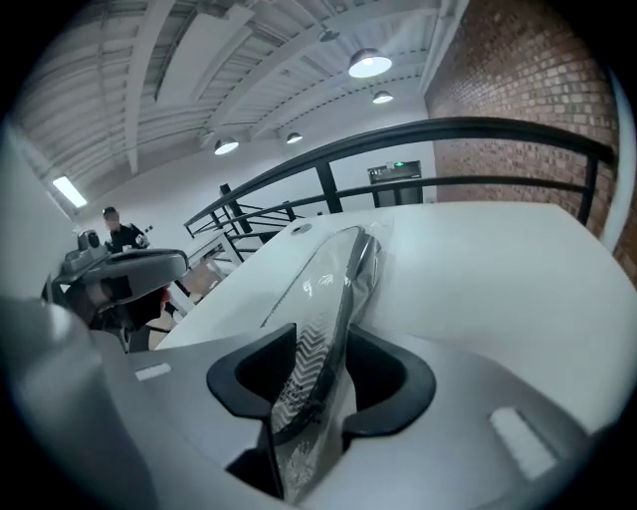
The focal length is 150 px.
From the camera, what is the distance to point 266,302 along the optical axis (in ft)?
0.704

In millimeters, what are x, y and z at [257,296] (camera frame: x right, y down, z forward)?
(-106, 76, 233)

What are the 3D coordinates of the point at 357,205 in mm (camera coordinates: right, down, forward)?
(1366, -1683, 5361)

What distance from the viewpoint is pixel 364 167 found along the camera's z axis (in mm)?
5029

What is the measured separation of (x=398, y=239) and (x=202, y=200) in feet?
15.675

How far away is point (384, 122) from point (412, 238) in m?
5.813

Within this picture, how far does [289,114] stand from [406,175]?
4483mm

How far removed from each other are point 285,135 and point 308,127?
3.533ft

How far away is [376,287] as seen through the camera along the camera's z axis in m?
0.174

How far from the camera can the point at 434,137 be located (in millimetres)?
391

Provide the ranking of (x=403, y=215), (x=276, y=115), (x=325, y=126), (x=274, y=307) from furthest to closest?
(x=325, y=126) > (x=276, y=115) > (x=403, y=215) > (x=274, y=307)

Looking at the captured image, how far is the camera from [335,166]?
530.8 centimetres

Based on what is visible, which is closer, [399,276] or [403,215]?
[399,276]

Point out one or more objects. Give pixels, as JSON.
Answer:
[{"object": "bagged slipper", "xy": [332, 289]}]

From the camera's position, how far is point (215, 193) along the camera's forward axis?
3.621 metres

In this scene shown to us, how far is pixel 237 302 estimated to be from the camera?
23.3cm

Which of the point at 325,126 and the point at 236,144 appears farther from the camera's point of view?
the point at 325,126

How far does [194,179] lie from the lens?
3.069m
